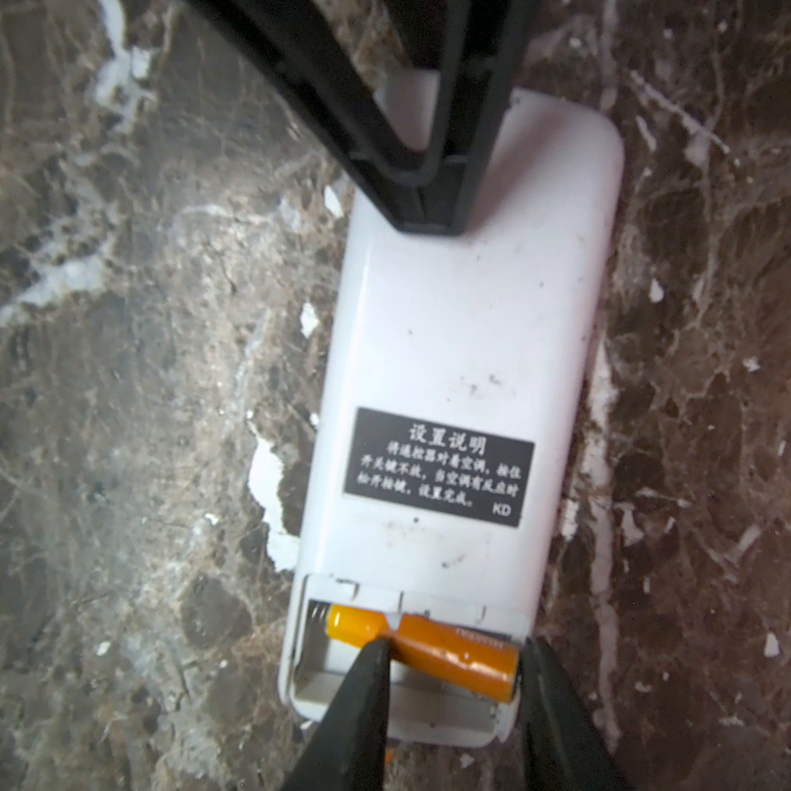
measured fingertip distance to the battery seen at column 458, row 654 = 6 millimeters.
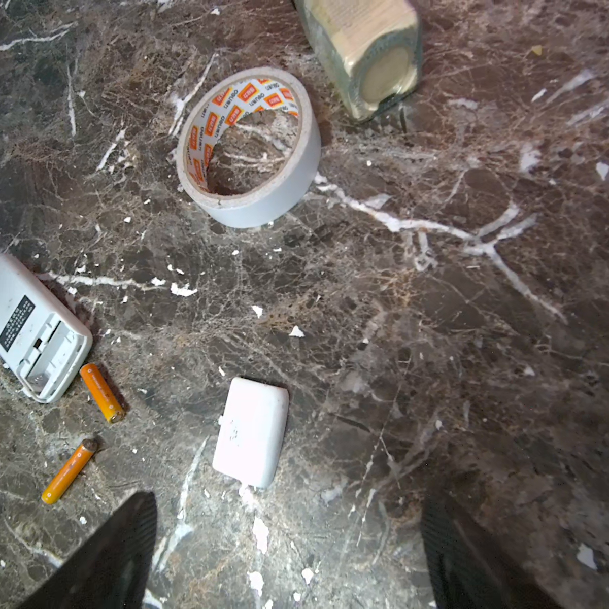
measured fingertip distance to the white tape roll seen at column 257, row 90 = 228 millimeters.
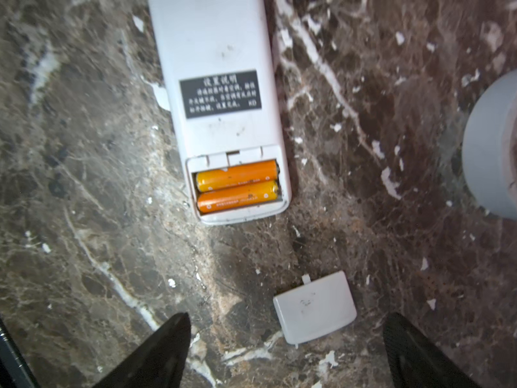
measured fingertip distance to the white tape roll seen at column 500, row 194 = 140 millimeters.
